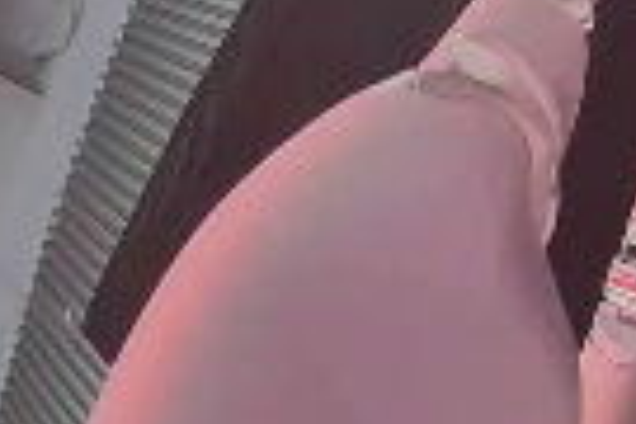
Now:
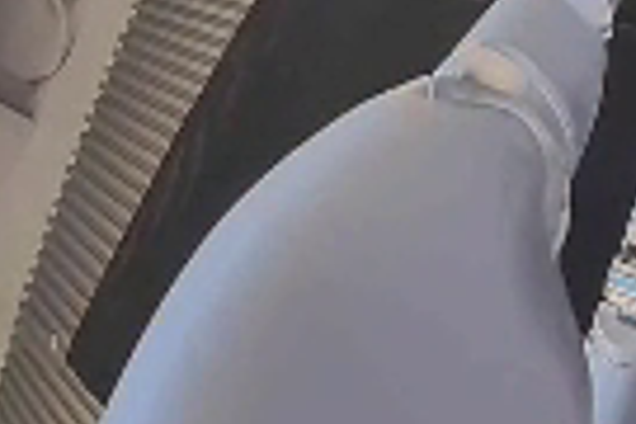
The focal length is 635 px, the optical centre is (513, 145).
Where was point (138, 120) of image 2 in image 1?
[147, 92]
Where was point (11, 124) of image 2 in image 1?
[20, 101]
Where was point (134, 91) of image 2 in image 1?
[141, 64]
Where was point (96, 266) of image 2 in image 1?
[109, 237]
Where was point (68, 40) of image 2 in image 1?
[75, 15]
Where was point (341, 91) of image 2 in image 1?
[351, 59]
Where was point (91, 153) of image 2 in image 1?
[101, 126]
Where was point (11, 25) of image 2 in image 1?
[18, 3]
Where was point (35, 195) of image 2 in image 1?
[45, 171]
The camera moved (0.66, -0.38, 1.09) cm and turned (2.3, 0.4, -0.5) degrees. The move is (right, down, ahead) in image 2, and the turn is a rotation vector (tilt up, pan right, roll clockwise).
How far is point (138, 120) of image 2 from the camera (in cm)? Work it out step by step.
Same point in image 1: (147, 92)
Lens distortion: too large to triangulate
Estimated depth ≈ 119.8 cm
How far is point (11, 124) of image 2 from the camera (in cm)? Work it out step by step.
Same point in image 1: (20, 101)
Lens distortion: too large to triangulate
Estimated depth ≈ 136.4 cm
